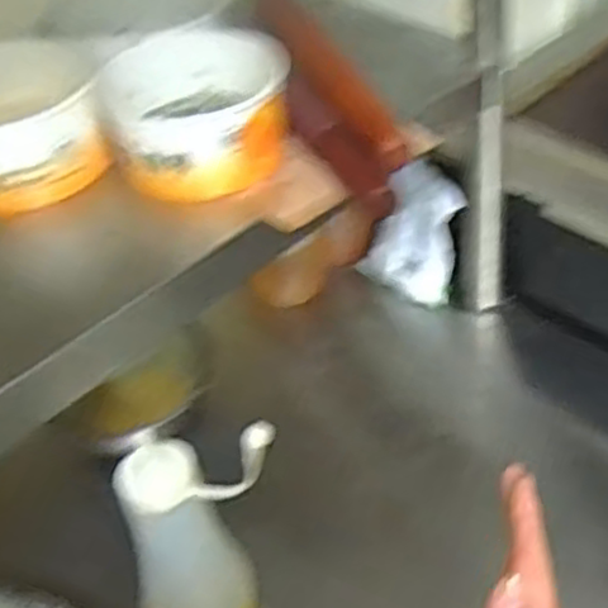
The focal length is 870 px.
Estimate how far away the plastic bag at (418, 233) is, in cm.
95.1
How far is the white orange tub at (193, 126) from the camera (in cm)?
63.9
